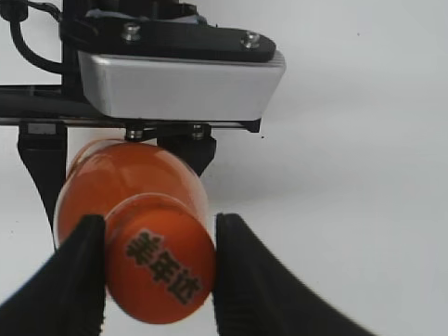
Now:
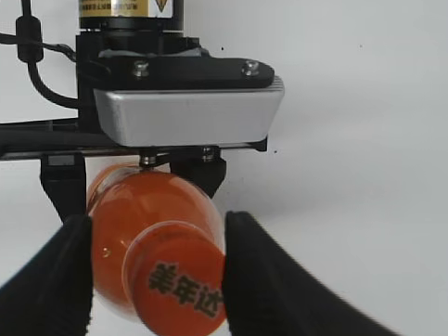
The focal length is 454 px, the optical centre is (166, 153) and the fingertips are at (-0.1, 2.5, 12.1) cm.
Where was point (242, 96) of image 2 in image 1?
[240, 70]
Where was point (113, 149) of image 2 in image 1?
[98, 121]
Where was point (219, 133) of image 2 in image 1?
[212, 108]
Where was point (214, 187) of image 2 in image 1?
[203, 166]
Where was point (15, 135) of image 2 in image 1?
out of view
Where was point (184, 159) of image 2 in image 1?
[172, 135]
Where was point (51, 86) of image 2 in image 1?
[34, 48]
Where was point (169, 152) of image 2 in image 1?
[156, 127]
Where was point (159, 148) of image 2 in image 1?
[146, 122]
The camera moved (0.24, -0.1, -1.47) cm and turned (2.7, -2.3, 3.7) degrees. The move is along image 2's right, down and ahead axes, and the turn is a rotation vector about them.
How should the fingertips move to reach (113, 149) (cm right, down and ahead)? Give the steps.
In image 1: (98, 121)
Lens distortion: small
Without the rotation = (98, 121) rotated by (-2.7, 2.3, -3.7) degrees = (115, 146)
Parallax in y = 146 - 149 = -3 px, too small to triangulate
Depth by eye ≈ 24.5 cm
Right of the camera = (x - centre x) * depth / focal length = (113 - 166) * 24.5 / 454 = -2.9 cm
Down from the camera = (y - centre y) * depth / focal length = (149 - 153) * 24.5 / 454 = -0.2 cm
From the fingertips = (right, down, depth) - fingertips = (-2.9, -0.2, 24.5) - (-0.1, 2.5, 12.1) = (-2.8, -2.7, 12.4) cm
Between the fingers? no
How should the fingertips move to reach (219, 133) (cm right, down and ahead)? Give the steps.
In image 1: (212, 108)
Lens distortion: small
Without the rotation = (212, 108) rotated by (-2.7, 2.3, -3.7) degrees = (228, 126)
Parallax in x = 228 - 219 = 9 px, too small to triangulate
Depth by eye ≈ 17.6 cm
Right of the camera = (x - centre x) * depth / focal length = (219 - 166) * 17.6 / 454 = 2.1 cm
Down from the camera = (y - centre y) * depth / focal length = (133 - 153) * 17.6 / 454 = -0.8 cm
From the fingertips = (right, down, depth) - fingertips = (2.1, -0.8, 17.6) - (-0.1, 2.5, 12.1) = (2.2, -3.3, 5.5) cm
Between the fingers? no
